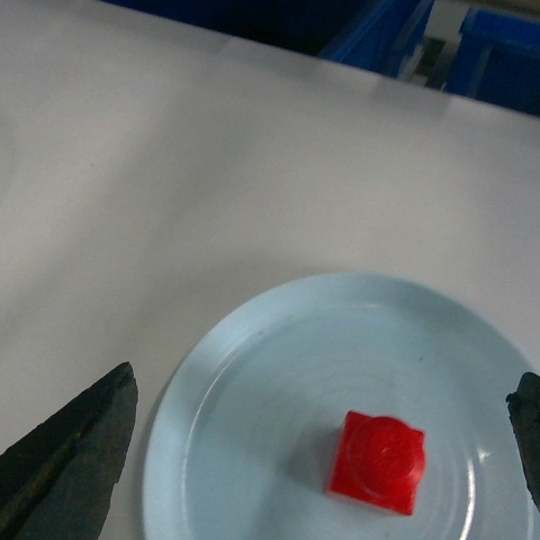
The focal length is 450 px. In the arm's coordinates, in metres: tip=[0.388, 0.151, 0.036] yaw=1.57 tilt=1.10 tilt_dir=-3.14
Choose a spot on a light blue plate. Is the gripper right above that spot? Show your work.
Light blue plate: pixel (288, 384)
Where the gripper would land: (306, 470)
Gap right in the picture ≈ -0.009 m
Gap up in the picture ≈ 0.039 m
Picture right, in the arm's axes = (cos(yaw), sin(yaw)) = (cos(1.57), sin(1.57)) = (0.001, 1.000)
Picture up, in the arm's axes = (-sin(yaw), cos(yaw)) = (-1.000, 0.001)
Move = gap right * picture right + gap up * picture up = -0.009 * (0.001, 1.000) + 0.039 * (-1.000, 0.001) = (-0.039, -0.009) m
Goal = tip + move = (0.388, 0.151) + (-0.039, -0.009) = (0.349, 0.142) m
Length of the move = sqrt((-0.039)^2 + (-0.009)^2) = 0.040 m
Lined up (within 0.02 m)? 0.040 >= 0.02, so no
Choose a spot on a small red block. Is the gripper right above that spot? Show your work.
Small red block: pixel (377, 461)
Where the gripper would land: (306, 470)
Gap right in the picture ≈ 0.022 m
Gap up in the picture ≈ -0.005 m (measured parallel to the ground, though from here the point appears above the landing spot)
Picture right, in the arm's axes = (cos(yaw), sin(yaw)) = (cos(1.57), sin(1.57)) = (0.001, 1.000)
Picture up, in the arm's axes = (-sin(yaw), cos(yaw)) = (-1.000, 0.001)
Move = gap right * picture right + gap up * picture up = 0.022 * (0.001, 1.000) + (-0.005) * (-1.000, 0.001) = (0.005, 0.022) m
Goal = tip + move = (0.388, 0.151) + (0.005, 0.022) = (0.393, 0.173) m
Length of the move = sqrt(0.005^2 + 0.022^2) = 0.023 m
Lined up (within 0.02 m)? 0.023 >= 0.02, so no
